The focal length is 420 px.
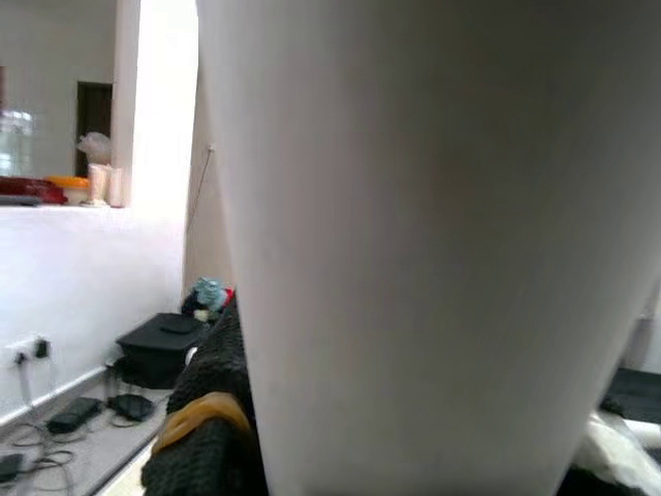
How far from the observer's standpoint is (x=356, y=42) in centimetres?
5.1

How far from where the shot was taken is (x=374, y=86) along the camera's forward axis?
52 mm

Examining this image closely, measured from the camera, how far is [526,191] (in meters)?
0.053

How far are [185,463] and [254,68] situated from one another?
6.0 centimetres

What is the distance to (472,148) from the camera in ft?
0.171

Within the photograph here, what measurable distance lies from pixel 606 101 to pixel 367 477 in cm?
5.9

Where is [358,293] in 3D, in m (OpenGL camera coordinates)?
(0.004, -0.007, -0.056)

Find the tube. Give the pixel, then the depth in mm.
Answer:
(433,227), 54 mm

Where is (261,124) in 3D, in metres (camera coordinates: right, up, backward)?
(-0.009, 0.016, -0.057)

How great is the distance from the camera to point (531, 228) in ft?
0.177

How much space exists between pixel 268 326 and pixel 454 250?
0.030 meters

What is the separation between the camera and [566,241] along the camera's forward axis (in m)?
0.053

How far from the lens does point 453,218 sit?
0.054 m

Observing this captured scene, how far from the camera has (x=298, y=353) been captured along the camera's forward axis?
61 millimetres
